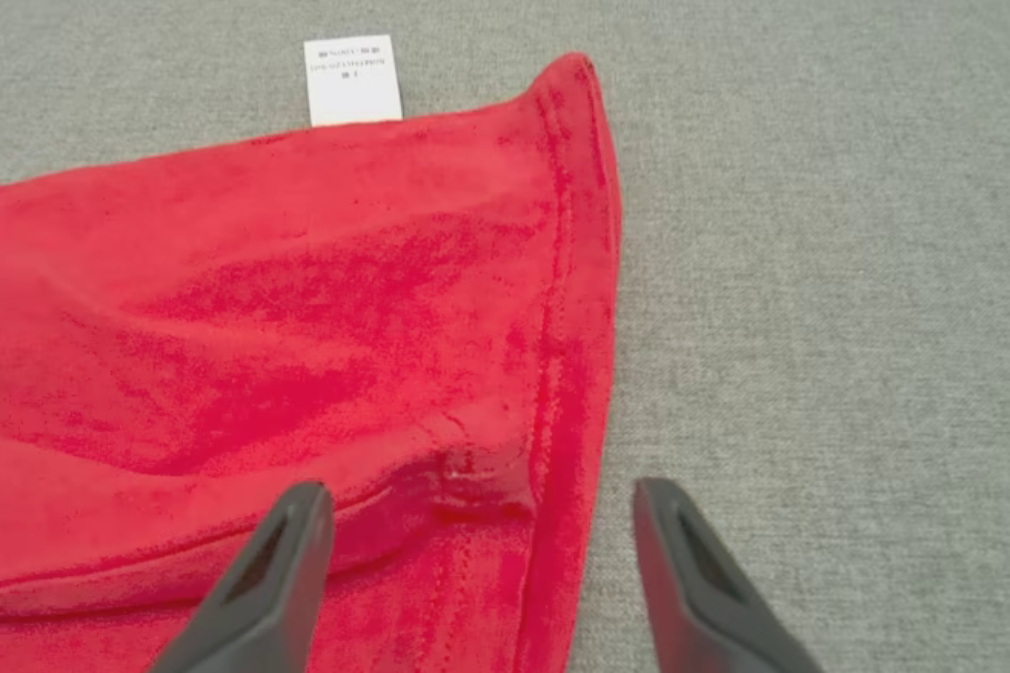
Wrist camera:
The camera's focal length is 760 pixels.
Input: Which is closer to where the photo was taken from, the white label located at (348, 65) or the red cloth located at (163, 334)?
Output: The nearer one is the red cloth.
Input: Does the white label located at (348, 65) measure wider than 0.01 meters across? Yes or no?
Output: Yes
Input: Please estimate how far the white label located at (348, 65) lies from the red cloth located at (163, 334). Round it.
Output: Approximately 4 inches.
